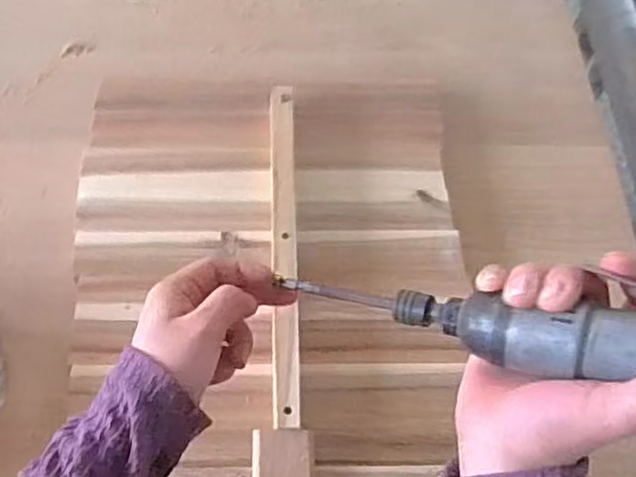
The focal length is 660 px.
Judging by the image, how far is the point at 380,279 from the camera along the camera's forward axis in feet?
1.944

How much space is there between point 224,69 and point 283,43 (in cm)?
7.8

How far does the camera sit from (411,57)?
79.0 centimetres

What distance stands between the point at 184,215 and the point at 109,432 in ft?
1.029

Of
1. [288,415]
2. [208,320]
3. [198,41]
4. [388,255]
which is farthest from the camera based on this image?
[198,41]

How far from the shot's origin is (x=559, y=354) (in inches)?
12.35

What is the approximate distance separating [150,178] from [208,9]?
24.6 cm

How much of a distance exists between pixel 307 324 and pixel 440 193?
196 mm

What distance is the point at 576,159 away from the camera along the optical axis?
703 millimetres

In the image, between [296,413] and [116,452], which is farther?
[296,413]

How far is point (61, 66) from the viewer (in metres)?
0.702

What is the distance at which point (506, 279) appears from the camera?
336mm

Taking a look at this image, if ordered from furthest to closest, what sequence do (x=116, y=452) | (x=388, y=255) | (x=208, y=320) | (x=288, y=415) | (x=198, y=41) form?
(x=198, y=41)
(x=388, y=255)
(x=288, y=415)
(x=208, y=320)
(x=116, y=452)

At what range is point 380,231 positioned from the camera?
60.7 cm

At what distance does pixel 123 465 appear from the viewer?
0.321 meters

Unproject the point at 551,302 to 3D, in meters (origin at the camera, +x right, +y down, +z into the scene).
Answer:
(0.107, 0.031, 0.317)

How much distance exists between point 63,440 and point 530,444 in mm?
230

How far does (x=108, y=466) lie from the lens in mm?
319

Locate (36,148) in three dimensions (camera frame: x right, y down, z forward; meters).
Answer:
(-0.282, -0.089, 0.641)

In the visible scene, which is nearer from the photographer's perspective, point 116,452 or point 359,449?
point 116,452

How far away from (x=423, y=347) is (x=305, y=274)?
4.73 inches

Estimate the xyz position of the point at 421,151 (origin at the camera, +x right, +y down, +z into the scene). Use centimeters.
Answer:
(9.9, -8.3, 67.5)

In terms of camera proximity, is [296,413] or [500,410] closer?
[500,410]
